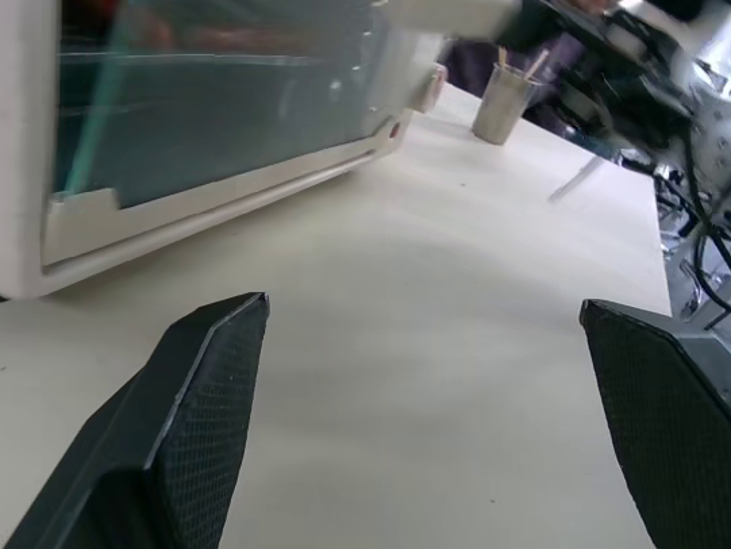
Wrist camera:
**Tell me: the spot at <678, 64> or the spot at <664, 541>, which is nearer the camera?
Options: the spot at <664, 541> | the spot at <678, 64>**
the spot at <664, 541>

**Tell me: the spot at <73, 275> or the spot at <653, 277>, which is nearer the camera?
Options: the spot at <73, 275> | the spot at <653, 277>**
the spot at <73, 275>

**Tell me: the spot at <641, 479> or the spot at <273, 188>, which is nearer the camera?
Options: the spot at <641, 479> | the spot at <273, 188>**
the spot at <641, 479>

